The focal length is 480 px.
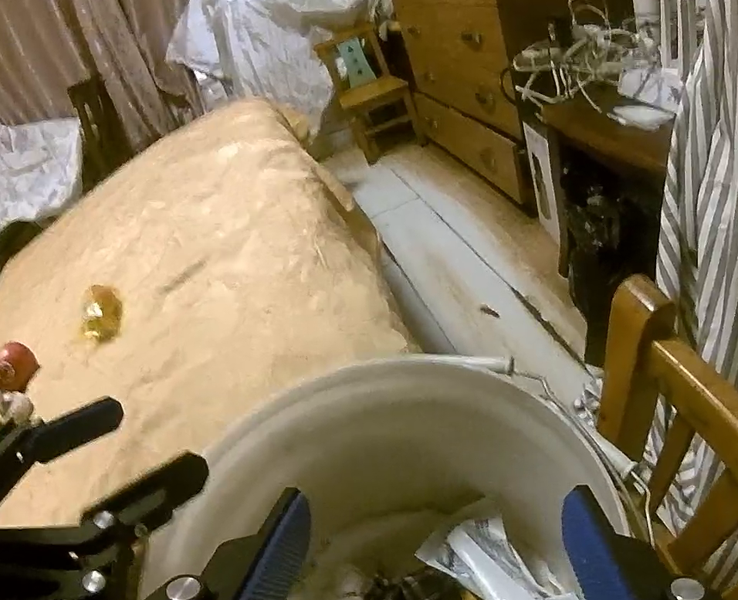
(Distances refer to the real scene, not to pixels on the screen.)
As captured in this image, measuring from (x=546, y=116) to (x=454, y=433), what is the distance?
2.428 ft

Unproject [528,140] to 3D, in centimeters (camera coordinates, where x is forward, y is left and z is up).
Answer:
(110.8, -38.7, 41.4)

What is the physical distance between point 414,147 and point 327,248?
160.0cm

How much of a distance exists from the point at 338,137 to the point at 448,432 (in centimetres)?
197.8

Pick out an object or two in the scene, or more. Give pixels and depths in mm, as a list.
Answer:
- crumpled printed wrapper [507, 572]: 280 mm

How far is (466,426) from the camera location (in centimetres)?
27.3

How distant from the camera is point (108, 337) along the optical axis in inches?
20.54

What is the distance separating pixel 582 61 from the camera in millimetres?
819

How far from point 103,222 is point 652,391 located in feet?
3.76

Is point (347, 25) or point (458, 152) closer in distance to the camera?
point (458, 152)

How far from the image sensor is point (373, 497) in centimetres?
34.2

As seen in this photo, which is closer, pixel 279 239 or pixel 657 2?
pixel 279 239

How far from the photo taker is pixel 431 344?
3.589 feet

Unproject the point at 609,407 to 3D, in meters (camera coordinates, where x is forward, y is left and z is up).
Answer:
(0.286, -0.163, -0.070)

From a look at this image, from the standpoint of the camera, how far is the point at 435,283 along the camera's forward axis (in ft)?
4.09

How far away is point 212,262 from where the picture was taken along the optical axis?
51.9cm

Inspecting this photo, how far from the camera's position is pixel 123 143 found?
233.9cm

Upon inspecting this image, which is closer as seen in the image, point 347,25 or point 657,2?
point 657,2
